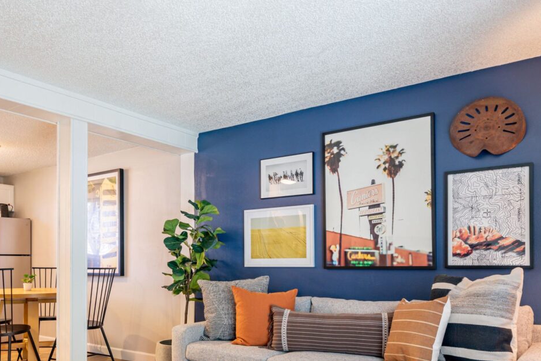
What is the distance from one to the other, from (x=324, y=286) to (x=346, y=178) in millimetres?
900

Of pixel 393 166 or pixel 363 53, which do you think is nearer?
pixel 363 53

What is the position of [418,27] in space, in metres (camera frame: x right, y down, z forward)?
(0.77, -0.82, 3.03)

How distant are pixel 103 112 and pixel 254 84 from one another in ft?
4.08

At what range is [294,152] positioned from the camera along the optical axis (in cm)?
443

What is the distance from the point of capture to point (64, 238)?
11.4 feet

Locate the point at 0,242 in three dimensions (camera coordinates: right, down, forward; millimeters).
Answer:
(-3510, 778, 5779)

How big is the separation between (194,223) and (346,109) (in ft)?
5.99

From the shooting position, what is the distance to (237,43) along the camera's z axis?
306cm

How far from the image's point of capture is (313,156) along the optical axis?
170 inches

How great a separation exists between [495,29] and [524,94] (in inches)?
26.4

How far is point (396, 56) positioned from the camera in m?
3.42

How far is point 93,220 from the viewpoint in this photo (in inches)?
224

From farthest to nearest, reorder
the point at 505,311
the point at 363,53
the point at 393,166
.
the point at 393,166 → the point at 363,53 → the point at 505,311

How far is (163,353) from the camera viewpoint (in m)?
3.82

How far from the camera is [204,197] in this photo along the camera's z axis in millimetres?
4916

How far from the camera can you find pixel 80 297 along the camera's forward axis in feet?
11.3

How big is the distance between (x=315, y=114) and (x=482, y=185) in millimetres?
1401

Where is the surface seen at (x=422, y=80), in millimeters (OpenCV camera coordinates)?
(1039, -685, 3901)

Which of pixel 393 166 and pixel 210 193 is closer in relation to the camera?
pixel 393 166

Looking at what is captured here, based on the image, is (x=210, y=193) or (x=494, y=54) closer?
(x=494, y=54)

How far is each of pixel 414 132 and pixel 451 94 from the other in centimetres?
33

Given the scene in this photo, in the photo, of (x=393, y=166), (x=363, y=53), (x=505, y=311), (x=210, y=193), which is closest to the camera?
(x=505, y=311)
